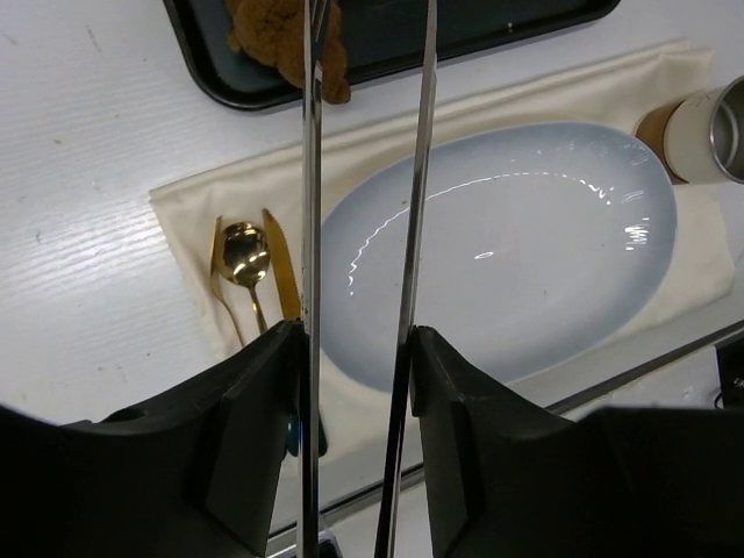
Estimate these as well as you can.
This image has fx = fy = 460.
To line up with the black tray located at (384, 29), the gripper must shift right.
